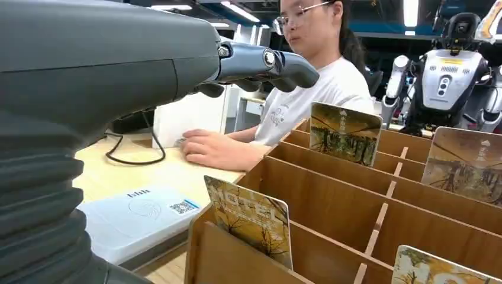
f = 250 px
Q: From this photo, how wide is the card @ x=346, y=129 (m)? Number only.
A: 0.051
